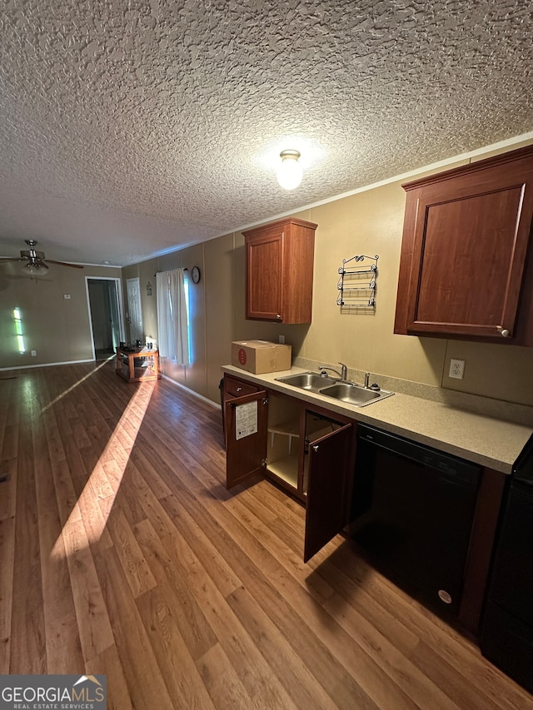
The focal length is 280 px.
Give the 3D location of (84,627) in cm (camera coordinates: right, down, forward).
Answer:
(-85, 128, 129)

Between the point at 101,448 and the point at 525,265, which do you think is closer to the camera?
the point at 525,265

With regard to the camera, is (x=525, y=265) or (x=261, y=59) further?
(x=525, y=265)

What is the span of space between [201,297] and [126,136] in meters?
2.62

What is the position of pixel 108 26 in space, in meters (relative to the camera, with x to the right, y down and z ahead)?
(-0.51, -1.06, 0.89)

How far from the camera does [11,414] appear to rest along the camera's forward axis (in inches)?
146

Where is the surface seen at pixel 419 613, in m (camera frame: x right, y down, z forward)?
(0.78, 1.31, 1.40)

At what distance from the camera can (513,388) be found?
1558mm

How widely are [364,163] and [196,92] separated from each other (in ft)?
3.67

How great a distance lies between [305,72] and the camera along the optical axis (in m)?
1.06

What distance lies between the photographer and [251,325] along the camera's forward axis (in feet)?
10.9

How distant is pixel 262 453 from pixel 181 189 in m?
2.28

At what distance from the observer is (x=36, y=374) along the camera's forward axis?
5.63 meters

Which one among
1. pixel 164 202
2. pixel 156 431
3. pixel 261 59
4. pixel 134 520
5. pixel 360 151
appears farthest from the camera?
pixel 156 431

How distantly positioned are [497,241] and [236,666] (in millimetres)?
2224

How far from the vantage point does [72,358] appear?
662cm

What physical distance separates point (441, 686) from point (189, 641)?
3.50ft

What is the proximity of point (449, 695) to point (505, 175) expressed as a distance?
2.21 meters

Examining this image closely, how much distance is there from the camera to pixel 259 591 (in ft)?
4.84

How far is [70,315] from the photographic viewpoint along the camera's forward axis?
645 centimetres

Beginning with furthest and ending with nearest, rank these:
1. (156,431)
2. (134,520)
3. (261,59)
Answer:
(156,431), (134,520), (261,59)

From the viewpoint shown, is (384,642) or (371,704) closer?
(371,704)

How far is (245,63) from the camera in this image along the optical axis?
40.4 inches
